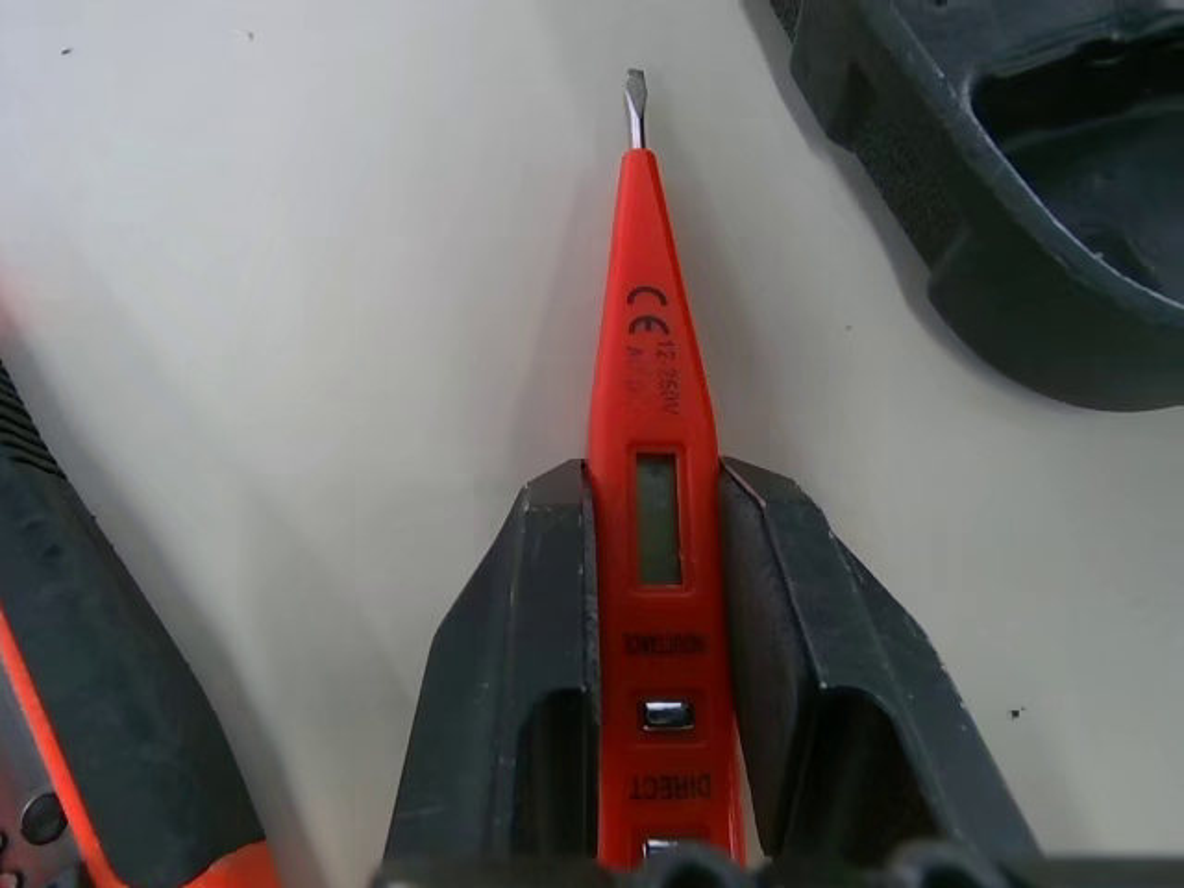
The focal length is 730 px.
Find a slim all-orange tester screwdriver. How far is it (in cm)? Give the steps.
Position in the image: (644, 424)
Opposite edges: (648, 150), (671, 838)
Size in the image = √((671 − 648)² + (838 − 150)²) = 688 px
Real size ≈ 8.7 cm
Distance from the camera = focal length × real size / size in the image = 730 × 8.7 / 688 = 9.2 cm
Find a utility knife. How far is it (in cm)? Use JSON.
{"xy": [104, 742], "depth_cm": 7.8}
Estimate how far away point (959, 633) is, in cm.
9.0
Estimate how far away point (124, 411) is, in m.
0.099
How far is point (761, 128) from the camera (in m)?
0.111
